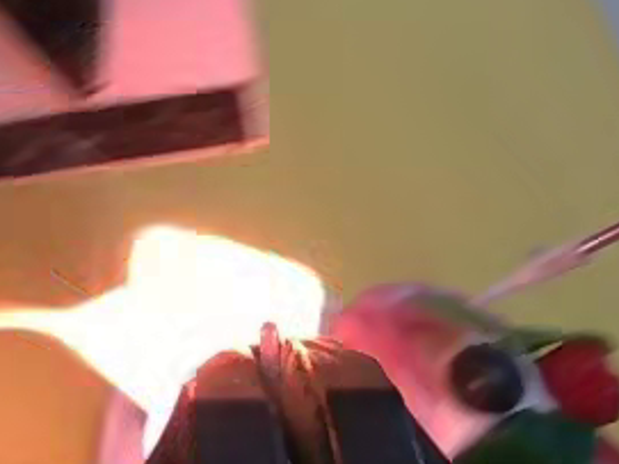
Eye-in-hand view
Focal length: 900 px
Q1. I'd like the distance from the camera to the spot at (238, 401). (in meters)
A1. 0.080

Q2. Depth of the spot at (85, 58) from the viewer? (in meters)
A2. 0.156

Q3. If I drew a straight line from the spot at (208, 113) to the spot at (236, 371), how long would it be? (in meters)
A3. 0.080

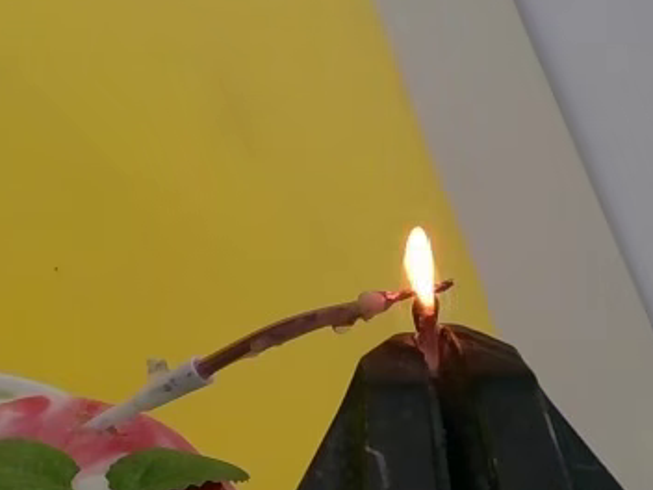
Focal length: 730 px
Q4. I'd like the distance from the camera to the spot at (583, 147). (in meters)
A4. 0.694

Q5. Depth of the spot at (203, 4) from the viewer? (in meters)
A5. 0.346

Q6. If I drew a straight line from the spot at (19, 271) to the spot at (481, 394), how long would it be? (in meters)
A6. 0.180

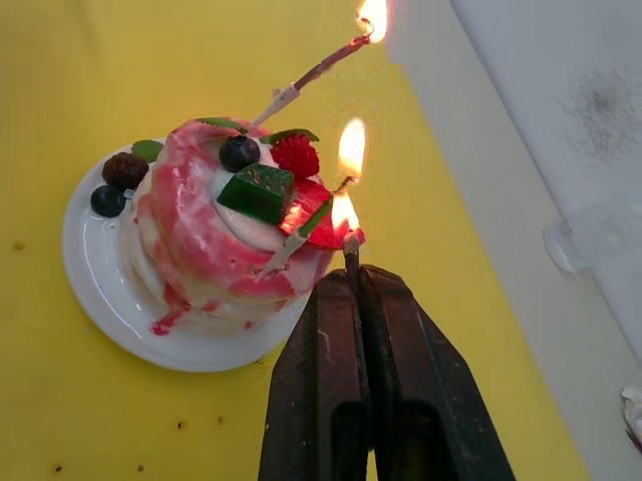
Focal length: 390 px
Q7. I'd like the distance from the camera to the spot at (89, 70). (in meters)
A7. 0.211

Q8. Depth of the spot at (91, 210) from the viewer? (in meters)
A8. 0.171

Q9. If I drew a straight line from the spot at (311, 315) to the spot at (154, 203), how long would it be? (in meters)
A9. 0.093

